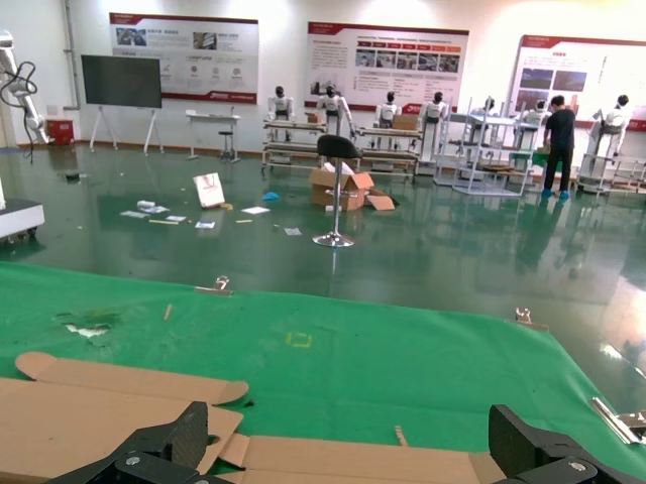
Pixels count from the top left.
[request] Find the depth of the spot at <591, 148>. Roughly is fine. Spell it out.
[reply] sixteen feet
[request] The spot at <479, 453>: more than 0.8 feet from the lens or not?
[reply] yes
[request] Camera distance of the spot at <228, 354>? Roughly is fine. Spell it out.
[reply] two feet
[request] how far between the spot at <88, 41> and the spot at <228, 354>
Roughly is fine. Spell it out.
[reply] twenty-one feet
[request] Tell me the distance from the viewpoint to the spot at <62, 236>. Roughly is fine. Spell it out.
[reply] ten feet
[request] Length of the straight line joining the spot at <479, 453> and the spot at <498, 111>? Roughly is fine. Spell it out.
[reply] seventeen feet
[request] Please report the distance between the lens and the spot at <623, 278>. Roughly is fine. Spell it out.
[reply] nine feet
